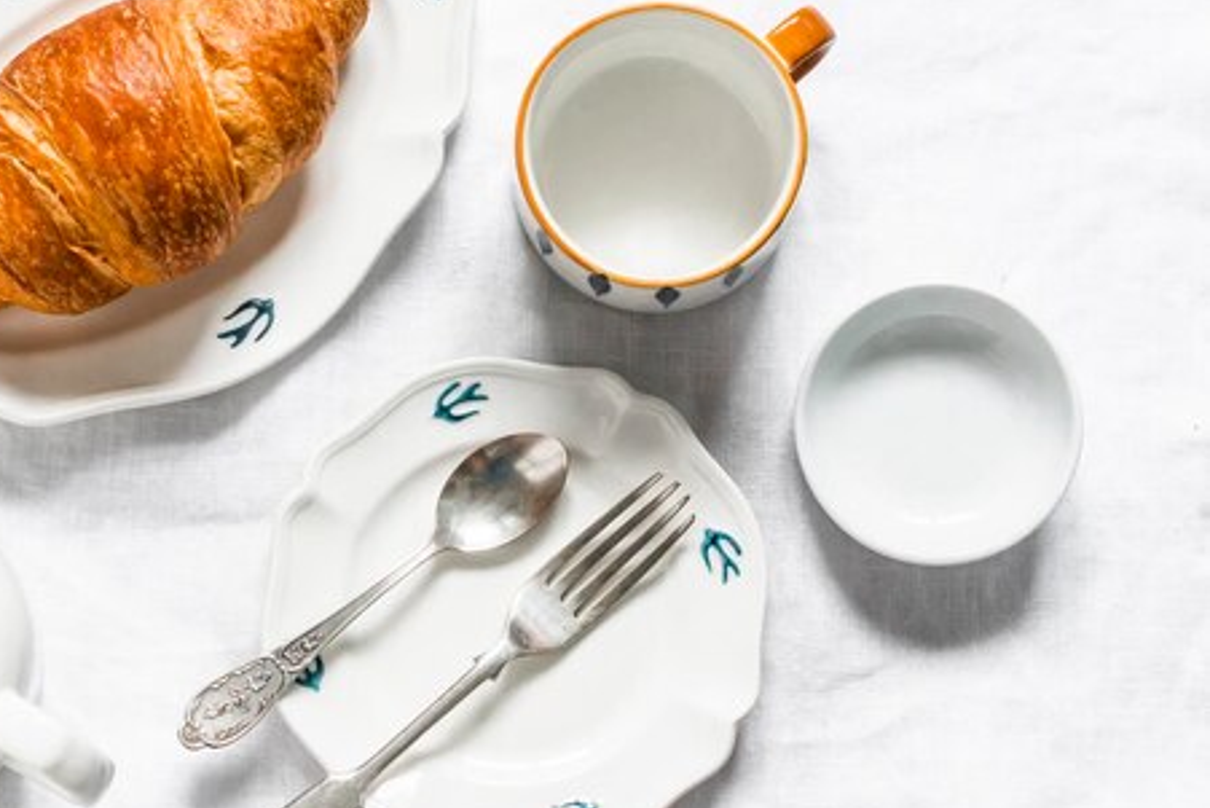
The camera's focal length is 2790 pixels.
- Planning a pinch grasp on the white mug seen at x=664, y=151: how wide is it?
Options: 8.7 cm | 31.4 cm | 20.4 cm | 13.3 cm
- 8.7 cm
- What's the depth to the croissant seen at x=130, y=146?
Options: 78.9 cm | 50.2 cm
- 78.9 cm
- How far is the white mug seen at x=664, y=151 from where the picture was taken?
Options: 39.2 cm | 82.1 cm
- 82.1 cm
